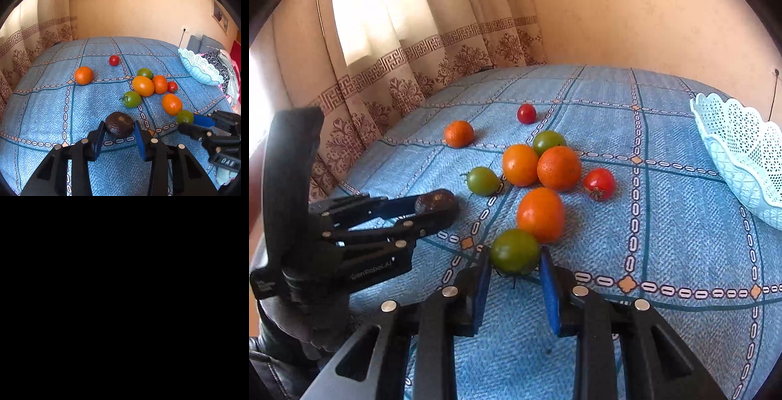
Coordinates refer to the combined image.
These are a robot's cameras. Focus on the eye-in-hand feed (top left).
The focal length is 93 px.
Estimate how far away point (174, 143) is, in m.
0.12
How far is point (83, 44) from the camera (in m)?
0.32
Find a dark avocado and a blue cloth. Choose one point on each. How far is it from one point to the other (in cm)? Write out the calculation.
Dark avocado: at (120, 124), depth ≈ 11.0 cm
Blue cloth: at (45, 105), depth ≈ 13.7 cm
Difference in the image plane ≈ 14.5 cm
Depth difference = 13.7 − 11.0 = 2.7 cm
Total distance = √(difference in the image plane² + depth difference²) = √(14.5² + 2.7²) = 14.7 cm
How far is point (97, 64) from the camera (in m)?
0.23
